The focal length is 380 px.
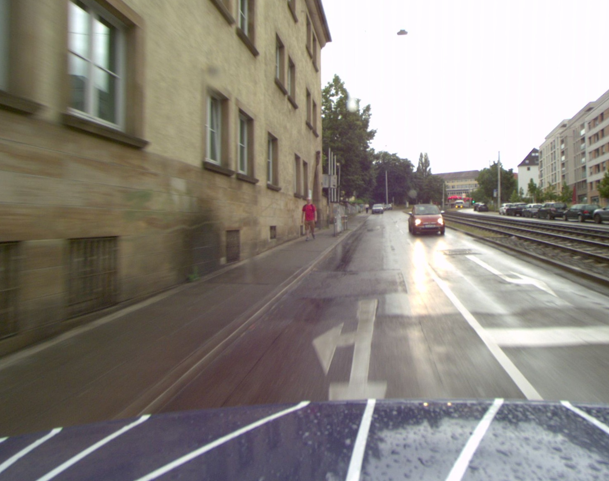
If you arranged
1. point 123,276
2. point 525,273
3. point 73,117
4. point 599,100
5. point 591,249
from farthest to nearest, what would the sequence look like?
point 599,100, point 591,249, point 525,273, point 123,276, point 73,117

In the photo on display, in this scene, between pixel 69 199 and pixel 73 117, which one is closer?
pixel 69 199

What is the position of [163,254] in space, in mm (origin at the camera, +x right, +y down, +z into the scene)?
(-2267, 204, 6964)

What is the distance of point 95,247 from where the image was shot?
5479 mm

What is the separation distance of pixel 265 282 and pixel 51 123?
4548 millimetres

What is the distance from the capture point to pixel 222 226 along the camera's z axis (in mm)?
9163

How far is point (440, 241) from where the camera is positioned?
44.2ft

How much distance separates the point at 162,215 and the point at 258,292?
7.01 ft

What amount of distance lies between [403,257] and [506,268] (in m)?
3.09

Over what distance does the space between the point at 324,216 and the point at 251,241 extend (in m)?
13.2

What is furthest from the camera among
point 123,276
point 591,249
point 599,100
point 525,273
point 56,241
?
point 599,100

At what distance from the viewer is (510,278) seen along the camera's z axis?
22.8 ft

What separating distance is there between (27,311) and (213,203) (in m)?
4.43

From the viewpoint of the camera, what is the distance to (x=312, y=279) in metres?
9.03

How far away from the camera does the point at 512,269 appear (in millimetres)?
7763

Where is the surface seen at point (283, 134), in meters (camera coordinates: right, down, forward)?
(-0.65, -3.98, 14.23)

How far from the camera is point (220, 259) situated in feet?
30.0

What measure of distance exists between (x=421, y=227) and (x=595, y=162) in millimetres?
64752

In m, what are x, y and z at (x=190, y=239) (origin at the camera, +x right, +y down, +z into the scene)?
(-2.08, -0.04, 7.82)

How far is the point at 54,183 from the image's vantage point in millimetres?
4842

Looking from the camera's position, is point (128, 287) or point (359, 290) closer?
point (128, 287)

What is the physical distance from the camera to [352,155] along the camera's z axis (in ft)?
127

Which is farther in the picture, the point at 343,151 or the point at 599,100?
the point at 599,100
